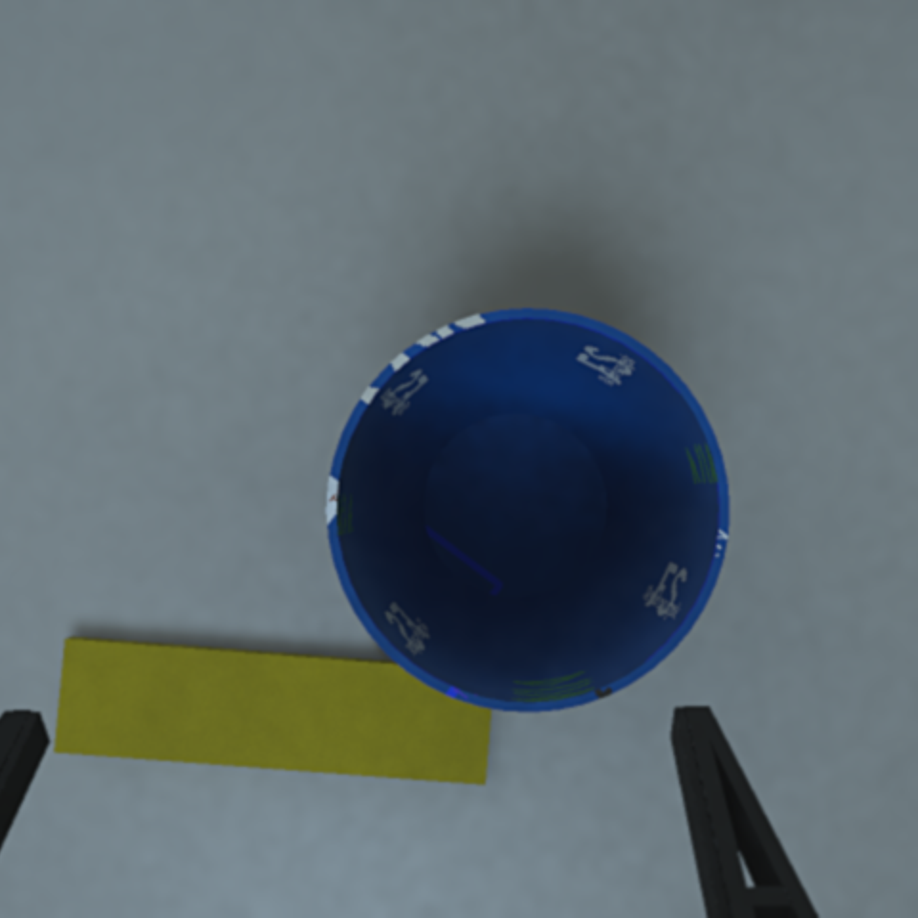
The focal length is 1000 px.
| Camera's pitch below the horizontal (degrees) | 88 |
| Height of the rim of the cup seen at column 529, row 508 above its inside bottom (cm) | 6.0 |
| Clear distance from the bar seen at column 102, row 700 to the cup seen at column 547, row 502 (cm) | 1.3 |
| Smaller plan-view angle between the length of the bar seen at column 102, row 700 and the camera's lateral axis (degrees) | 5 |
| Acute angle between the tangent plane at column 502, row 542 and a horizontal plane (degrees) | 0 |
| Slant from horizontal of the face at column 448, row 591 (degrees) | 70 |
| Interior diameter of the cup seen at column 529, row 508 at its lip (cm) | 6.2 |
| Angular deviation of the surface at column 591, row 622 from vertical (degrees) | 13 |
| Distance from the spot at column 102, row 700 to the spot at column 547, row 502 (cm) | 10.6 |
